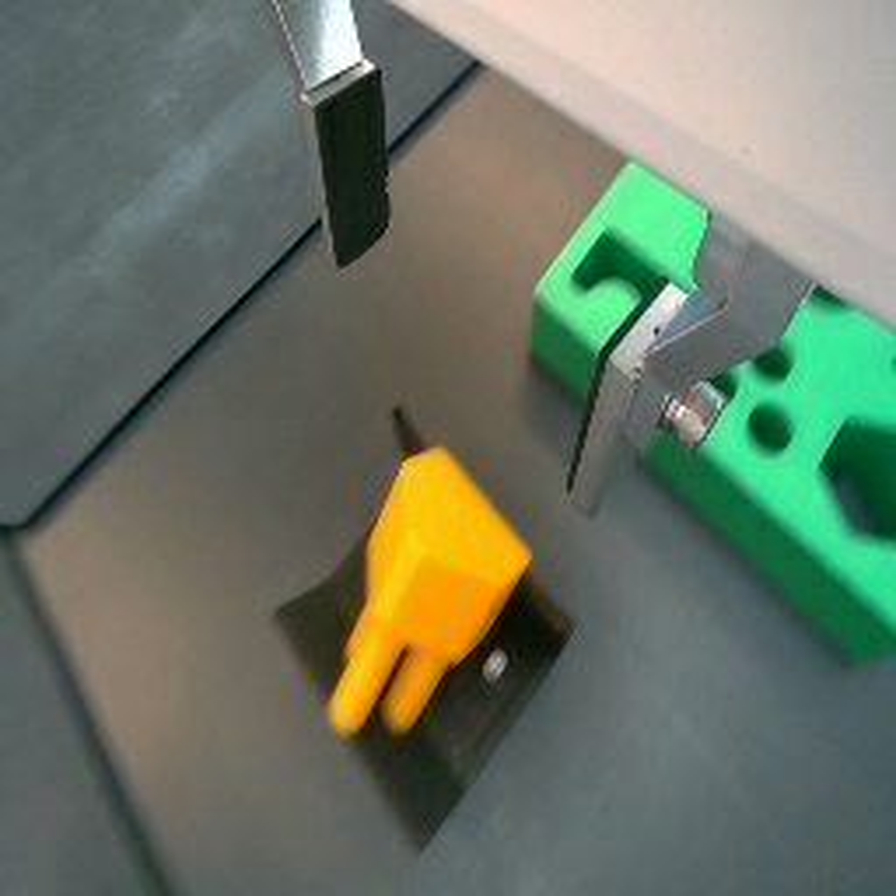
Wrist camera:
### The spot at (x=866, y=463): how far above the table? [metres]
Around 0.022 metres

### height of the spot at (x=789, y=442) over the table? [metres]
Around 0.046 metres

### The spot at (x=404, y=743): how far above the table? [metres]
Around 0.020 metres

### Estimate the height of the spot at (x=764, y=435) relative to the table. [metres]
Around 0.029 metres

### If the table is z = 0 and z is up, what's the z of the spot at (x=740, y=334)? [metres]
Around 0.240 metres

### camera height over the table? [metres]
Around 0.325 metres

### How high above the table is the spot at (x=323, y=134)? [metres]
Around 0.225 metres

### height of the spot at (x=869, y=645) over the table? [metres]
Around 0.024 metres

